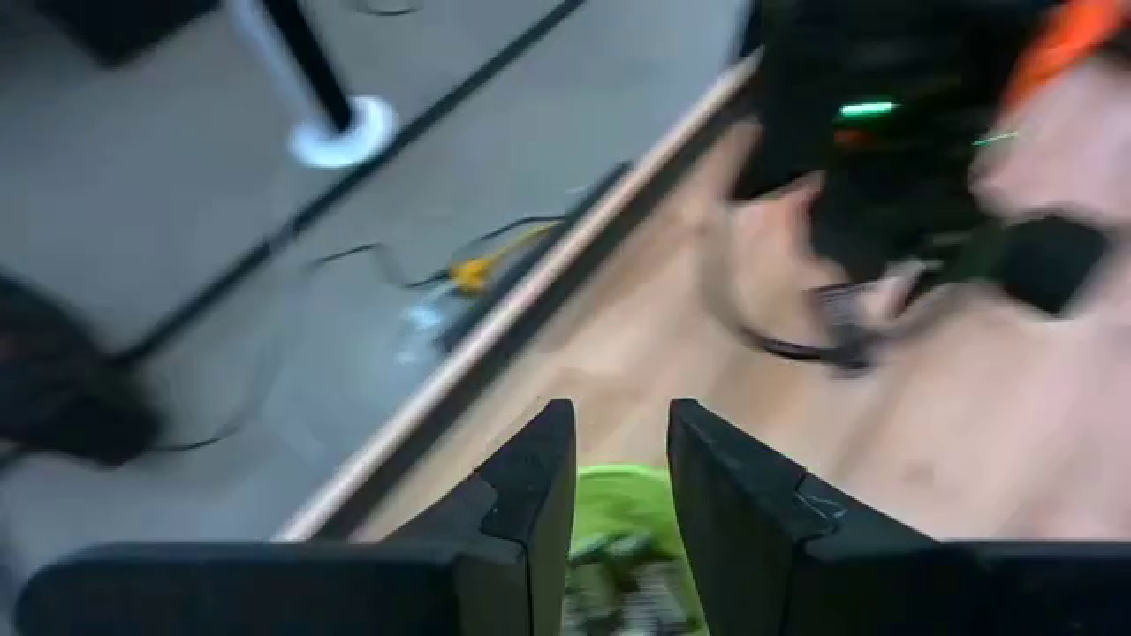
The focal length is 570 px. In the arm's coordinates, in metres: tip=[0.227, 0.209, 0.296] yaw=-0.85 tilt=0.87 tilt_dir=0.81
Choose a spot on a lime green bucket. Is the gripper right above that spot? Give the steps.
Lime green bucket: at (622, 504)
Going straight down, the gripper lands at: (634, 576)
Offset right in the picture ≈ -0.004 m
Offset up in the picture ≈ 0.037 m
Picture right, in the arm's axes = (cos(yaw), sin(yaw)) = (cos(-0.85), sin(-0.85)) = (0.660, -0.751)
Picture up, in the arm's axes = (-sin(yaw), cos(yaw)) = (0.751, 0.660)
Move = offset right · picture right + offset up · picture up = -0.004 · (0.660, -0.751) + 0.037 · (0.751, 0.660) = (0.025, 0.027) m
New position = tip + move = (0.227, 0.209) + (0.025, 0.027) = (0.252, 0.236) m
Length of the move = √(0.025² + 0.027²) = 0.037 m
Lined up (within 0.02 m)? 0.037 ≥ 0.02, so no
